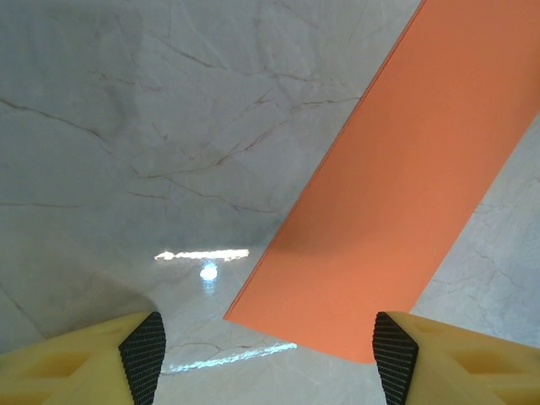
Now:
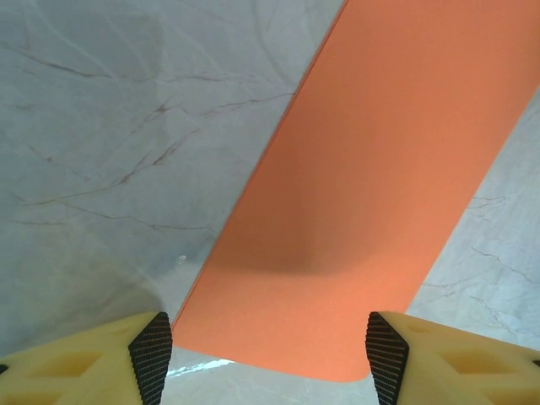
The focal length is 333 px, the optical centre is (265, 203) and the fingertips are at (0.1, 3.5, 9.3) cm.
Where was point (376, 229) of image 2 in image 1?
[404, 224]
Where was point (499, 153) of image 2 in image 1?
[504, 165]
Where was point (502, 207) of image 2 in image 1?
[501, 214]
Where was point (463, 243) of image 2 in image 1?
[468, 244]
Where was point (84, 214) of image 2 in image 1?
[183, 191]
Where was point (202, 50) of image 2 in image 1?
[298, 53]
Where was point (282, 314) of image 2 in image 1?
[323, 297]
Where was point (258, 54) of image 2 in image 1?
[339, 61]
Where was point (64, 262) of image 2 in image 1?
[158, 234]
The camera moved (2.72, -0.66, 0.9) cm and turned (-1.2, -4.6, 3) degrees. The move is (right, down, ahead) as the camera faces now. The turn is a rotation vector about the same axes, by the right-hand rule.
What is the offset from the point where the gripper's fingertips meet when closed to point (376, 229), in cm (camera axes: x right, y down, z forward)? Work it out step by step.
Match in image 1: (404, 224)
Lens distortion: small
Corrected for the turn = (404, 224) rotated by (1.2, 4.6, -3) degrees = (437, 209)
Disparity in x = 437 − 376 = 61 px
Pixels from centre = 437 − 265 = 172 px
Depth = (focal length × move right − pixels from centre × move ahead) ÷ disparity = (333 × 2.72 − 172 × 0.9) ÷ 61 = (905.76 − 154.8) ÷ 61 = 750.96 ÷ 61 = 12.3 cm
Right of the camera = (x − centre x) × depth ÷ focal length = (376 − 265) × 12.3 ÷ 333 = 4.1 cm
Down from the camera = (y − centre y) × depth ÷ focal length = (229 − 203) × 12.3 ÷ 333 = 1.0 cm
Offset = (right, down, depth) − fingertips = (4.1, 1.0, 12.3) − (0.1, 3.5, 9.3) = (4.0, -2.5, 3.0) cm
Between the fingers? no
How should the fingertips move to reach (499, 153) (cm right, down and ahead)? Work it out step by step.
Match in image 1: (504, 165)
Lens distortion: small
Corrected for the turn = (504, 165) rotated by (1.2, 4.6, -3) degrees = (545, 141)
Disparity in x = 545 − 499 = 46 px
Pixels from centre = 545 − 265 = 280 px
Depth = (focal length × move right − pixels from centre × move ahead) ÷ disparity = (333 × 2.72 − 280 × 0.9) ÷ 46 = (905.76 − 252) ÷ 46 = 653.76 ÷ 46 = 14.2 cm
Right of the camera ≈ 10.2 cm
Down from the camera ≈ -2.2 cm
Offset = (right, down, depth) − fingertips = (10.2, -2.2, 14.2) − (0.1, 3.5, 9.3) = (10.1, -5.7, 4.9) cm
Between the fingers? no
